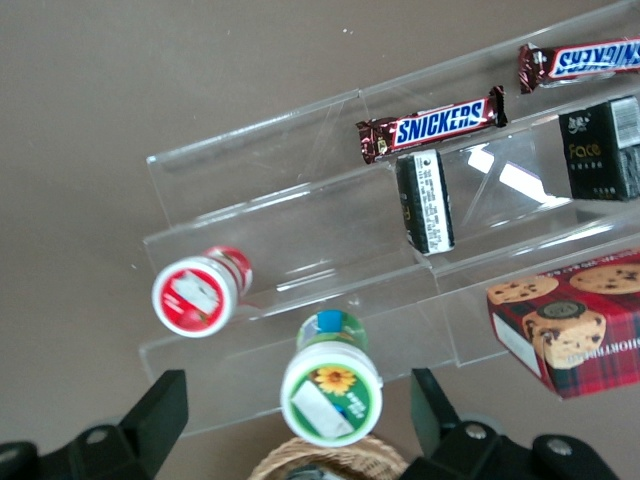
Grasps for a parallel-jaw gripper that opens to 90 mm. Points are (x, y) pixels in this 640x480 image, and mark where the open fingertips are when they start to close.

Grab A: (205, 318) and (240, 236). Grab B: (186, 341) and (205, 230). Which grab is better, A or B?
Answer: B

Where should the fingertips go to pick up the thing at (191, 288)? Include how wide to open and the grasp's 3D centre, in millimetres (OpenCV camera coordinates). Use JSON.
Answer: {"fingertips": [[174, 248], [238, 328]], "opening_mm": 78, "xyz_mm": [-90, 37, 294]}

